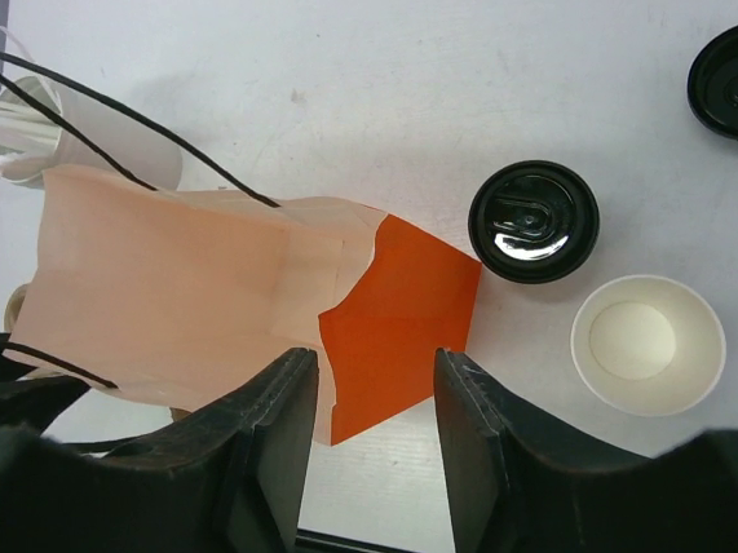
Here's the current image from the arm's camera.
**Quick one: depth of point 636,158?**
About 41.6 cm.

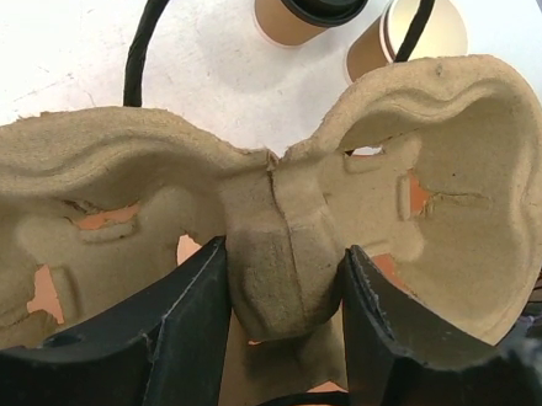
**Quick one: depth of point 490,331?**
About 17.4 cm.

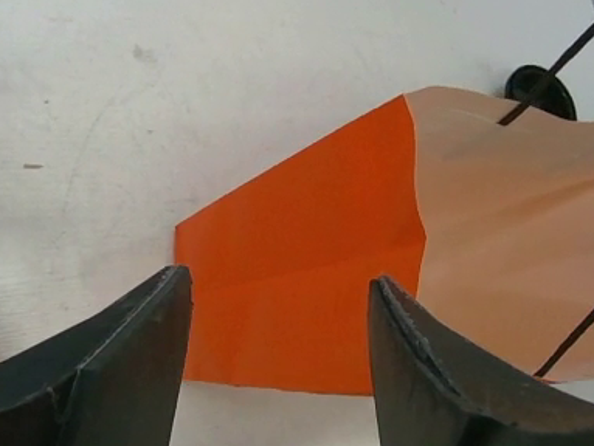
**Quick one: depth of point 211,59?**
About 51.0 cm.

